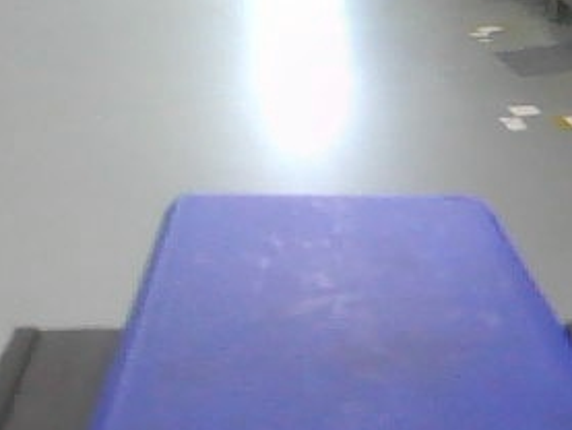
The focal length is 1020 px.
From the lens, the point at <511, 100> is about 7.9 ft away.
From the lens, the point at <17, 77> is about 8.5 ft away.
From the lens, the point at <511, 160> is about 7.1 ft away.
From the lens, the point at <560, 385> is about 0.3 ft away.
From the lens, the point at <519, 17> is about 9.4 ft away.
